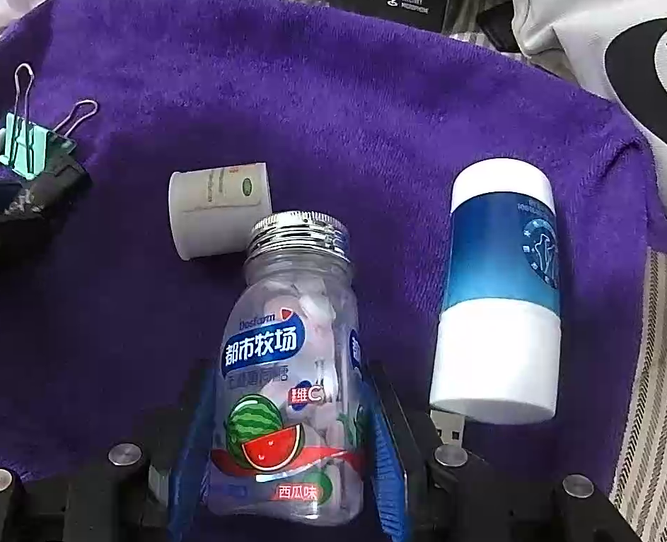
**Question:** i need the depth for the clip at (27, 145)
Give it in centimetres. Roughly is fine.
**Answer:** 16 centimeters.

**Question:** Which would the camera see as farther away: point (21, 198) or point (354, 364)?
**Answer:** My answer is point (21, 198).

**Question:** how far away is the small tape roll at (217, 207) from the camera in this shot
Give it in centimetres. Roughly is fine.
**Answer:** Looks like 12 centimeters.

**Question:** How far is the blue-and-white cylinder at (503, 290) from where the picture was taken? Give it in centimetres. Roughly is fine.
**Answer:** The blue-and-white cylinder at (503, 290) sits about 11 centimeters away.

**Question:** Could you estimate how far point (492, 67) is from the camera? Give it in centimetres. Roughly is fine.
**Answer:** Roughly 15 centimeters.

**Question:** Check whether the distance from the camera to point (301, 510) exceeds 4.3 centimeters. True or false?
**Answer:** True.

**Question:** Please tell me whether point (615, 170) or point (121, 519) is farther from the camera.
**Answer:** Point (615, 170) sits farther back.

